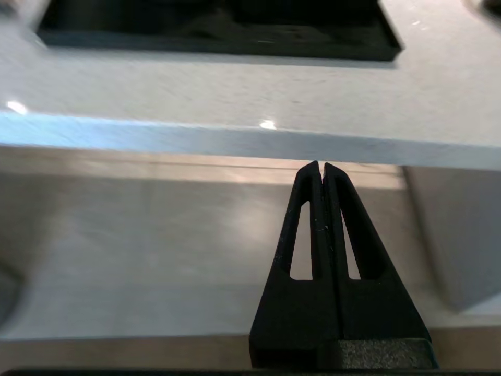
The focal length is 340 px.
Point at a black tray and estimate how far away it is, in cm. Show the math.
Location: (188, 25)
Edge pixels: (42, 19), (392, 31)
Apparent size = √((392 - 42)² + (31 - 19)²) = 350 px
True size ≈ 36.3 cm
Depth = focal length · true size / apparent size = 340 · 36.3 / 350 = 35.3 cm
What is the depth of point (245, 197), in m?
1.284
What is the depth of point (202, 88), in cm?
31.8
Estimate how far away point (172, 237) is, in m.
1.175
